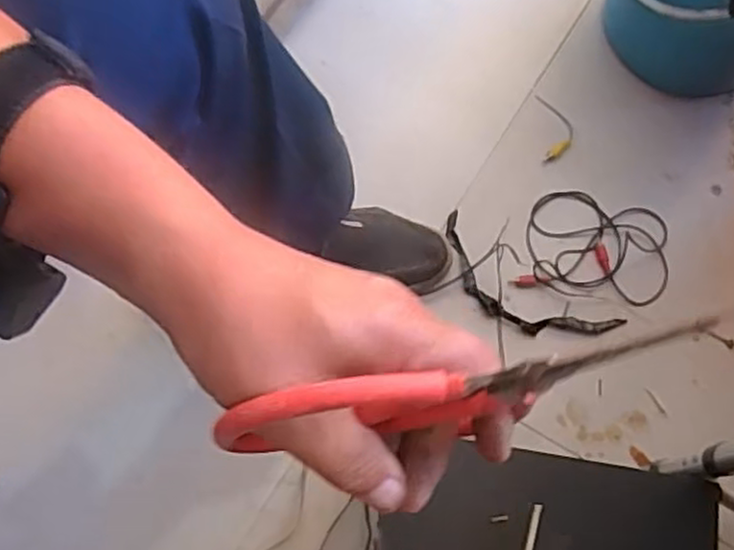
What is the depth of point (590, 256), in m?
0.80
